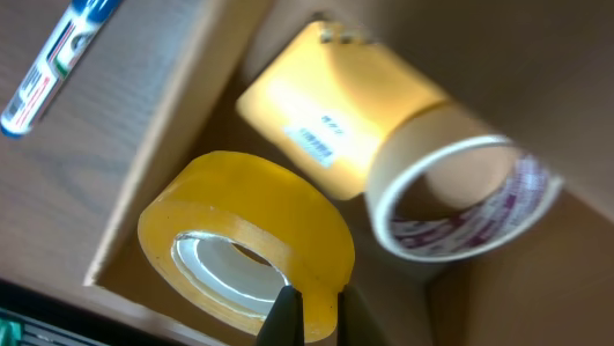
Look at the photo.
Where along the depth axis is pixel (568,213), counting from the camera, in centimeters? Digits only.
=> 17.0
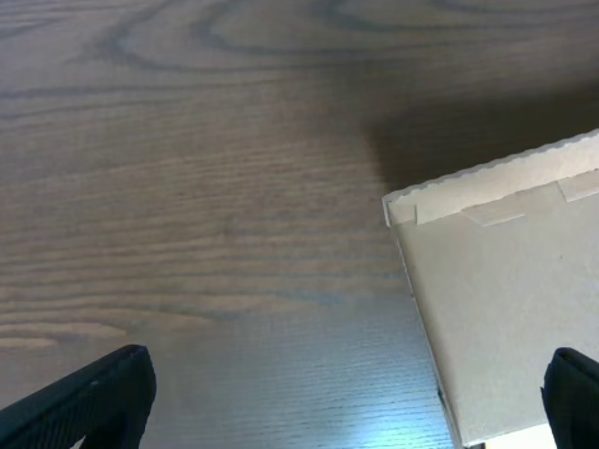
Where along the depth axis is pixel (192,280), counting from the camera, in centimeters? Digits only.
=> 35.2
